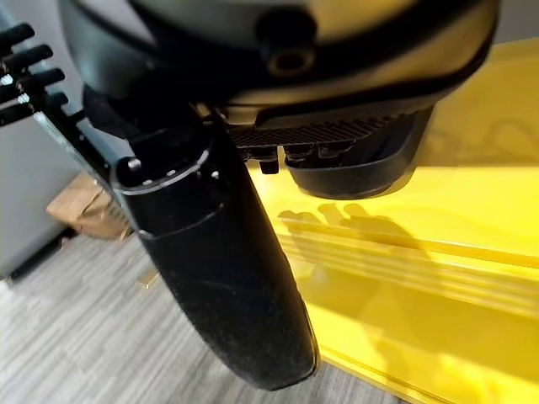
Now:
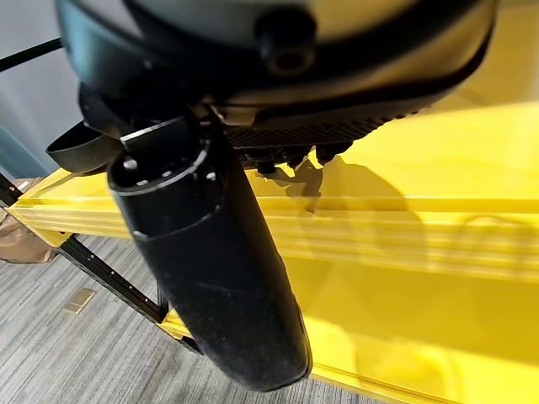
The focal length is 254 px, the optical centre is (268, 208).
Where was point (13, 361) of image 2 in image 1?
[94, 321]
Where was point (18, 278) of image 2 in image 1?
[99, 251]
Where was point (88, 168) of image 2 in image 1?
hidden
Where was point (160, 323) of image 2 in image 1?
hidden
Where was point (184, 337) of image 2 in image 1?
hidden
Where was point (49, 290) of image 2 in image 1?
[124, 264]
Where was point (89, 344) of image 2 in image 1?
[157, 315]
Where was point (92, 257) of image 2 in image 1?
hidden
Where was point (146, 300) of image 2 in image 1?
hidden
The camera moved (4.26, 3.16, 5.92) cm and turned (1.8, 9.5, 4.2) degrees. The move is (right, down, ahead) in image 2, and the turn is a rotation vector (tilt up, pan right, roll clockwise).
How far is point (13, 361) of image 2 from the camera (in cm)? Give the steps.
In image 1: (94, 321)
Lens distortion: too large to triangulate
Estimated depth ≈ 100.3 cm
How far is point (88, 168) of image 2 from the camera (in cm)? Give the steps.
In image 1: hidden, so can't triangulate
Estimated depth ≈ 37.1 cm
